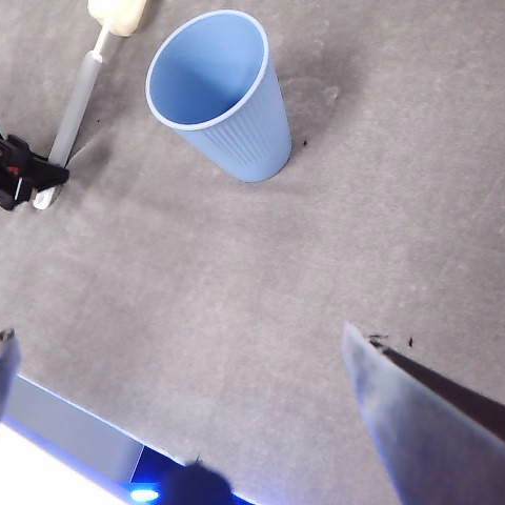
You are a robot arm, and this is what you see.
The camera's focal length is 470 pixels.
| fingertips → the cup | 27cm |
